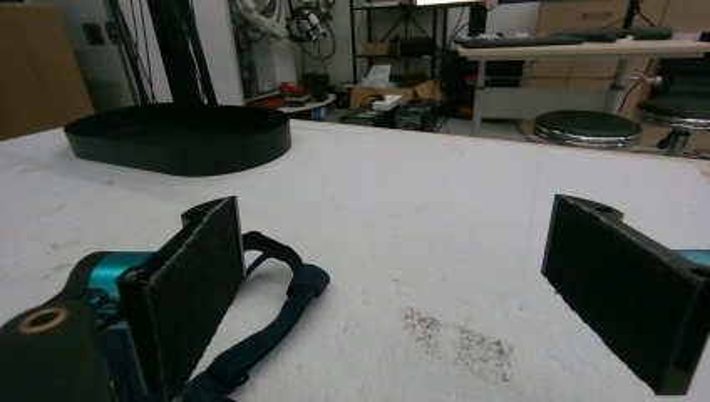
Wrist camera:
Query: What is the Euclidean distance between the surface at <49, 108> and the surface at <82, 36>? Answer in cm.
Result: approx. 64.1 cm
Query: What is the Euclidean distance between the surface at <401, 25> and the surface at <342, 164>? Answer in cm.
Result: approx. 327.9 cm
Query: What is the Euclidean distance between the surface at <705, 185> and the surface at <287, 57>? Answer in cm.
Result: approx. 341.6 cm
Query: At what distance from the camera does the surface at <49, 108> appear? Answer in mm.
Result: approx. 1639 mm
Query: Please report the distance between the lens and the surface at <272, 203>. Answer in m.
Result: approx. 0.293 m
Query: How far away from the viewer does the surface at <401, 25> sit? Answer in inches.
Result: approx. 127.4 in
